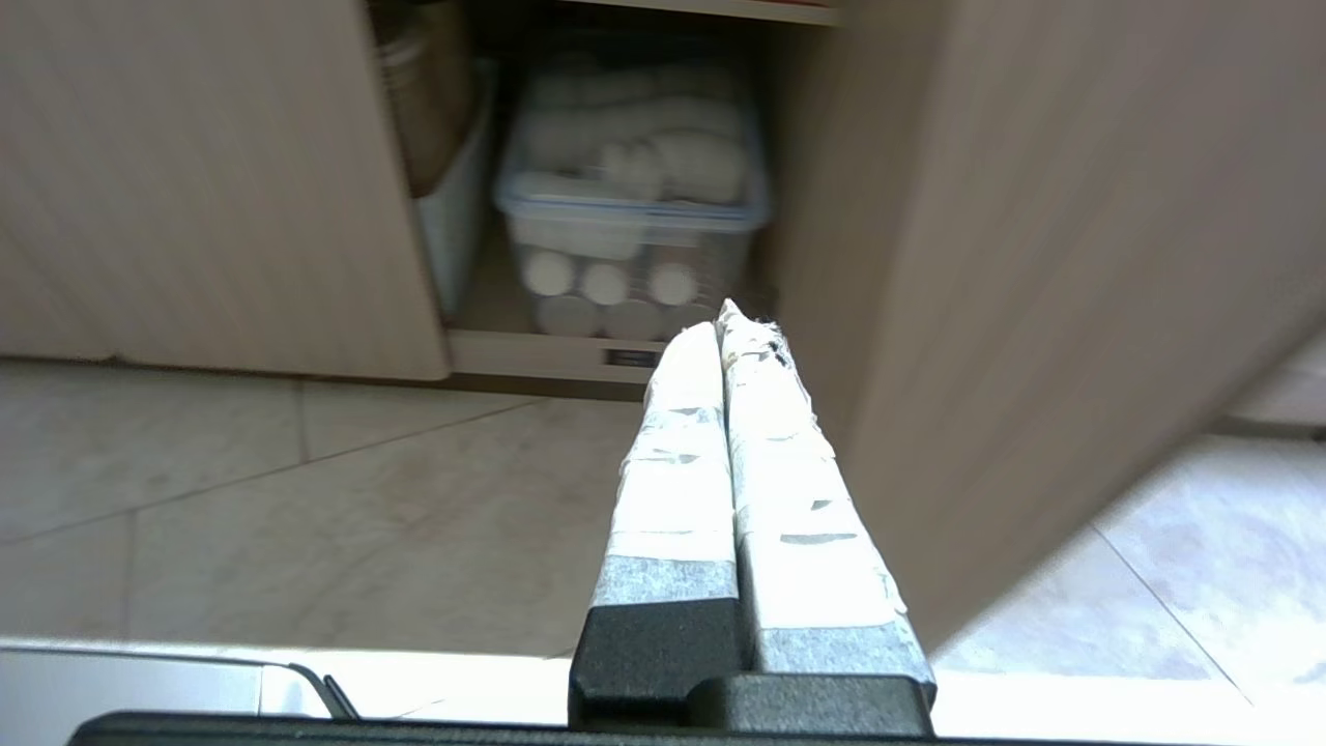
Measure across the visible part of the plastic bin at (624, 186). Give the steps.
True span ≈ 30.2 cm
Edges: (498, 177), (768, 197)
Apparent span = √((768 - 498)² + (197 - 177)²) = 271 px
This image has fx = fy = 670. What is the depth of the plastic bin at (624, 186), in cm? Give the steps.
Depth = focal length × true span / apparent span = 670 × 30.2 / 271 = 74.7 cm
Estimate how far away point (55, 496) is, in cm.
77.5
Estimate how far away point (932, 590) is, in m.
0.451
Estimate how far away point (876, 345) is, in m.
0.520
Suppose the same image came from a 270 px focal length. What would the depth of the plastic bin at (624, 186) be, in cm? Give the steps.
Depth = focal length × true span / apparent span = 270 × 30.2 / 271 = 30.1 cm
